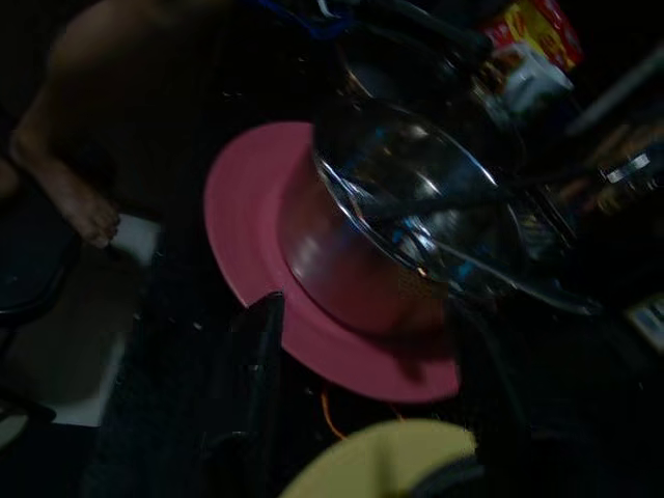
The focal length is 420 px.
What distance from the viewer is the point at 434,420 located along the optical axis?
0.23 meters

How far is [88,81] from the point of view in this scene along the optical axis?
0.56 metres

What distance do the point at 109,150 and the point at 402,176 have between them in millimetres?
693

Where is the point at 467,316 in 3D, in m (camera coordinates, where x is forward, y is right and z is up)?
(0.097, 0.032, -0.018)

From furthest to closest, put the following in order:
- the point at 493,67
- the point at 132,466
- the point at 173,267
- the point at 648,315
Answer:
1. the point at 493,67
2. the point at 648,315
3. the point at 173,267
4. the point at 132,466

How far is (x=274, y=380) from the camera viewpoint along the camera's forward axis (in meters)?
0.08

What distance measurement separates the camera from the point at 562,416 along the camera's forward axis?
2.70 inches

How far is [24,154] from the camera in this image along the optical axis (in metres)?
0.68

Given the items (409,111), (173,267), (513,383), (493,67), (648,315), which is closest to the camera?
(513,383)

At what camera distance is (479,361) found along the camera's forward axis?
0.09 m

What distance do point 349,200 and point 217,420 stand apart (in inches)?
5.13

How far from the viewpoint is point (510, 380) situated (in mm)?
77

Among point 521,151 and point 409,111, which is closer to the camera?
point 409,111

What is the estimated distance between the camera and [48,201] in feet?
2.42

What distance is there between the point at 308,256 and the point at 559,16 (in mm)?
560

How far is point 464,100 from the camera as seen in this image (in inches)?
20.26

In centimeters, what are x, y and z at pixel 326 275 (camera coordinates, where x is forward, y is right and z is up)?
(21.8, -0.3, -1.8)

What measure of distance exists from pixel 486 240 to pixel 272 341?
20.6 centimetres

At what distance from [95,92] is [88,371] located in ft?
2.03

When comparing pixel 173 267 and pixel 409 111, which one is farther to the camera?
pixel 409 111

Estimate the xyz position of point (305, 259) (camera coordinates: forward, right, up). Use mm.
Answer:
(225, -14, -10)

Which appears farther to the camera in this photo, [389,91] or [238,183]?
[389,91]
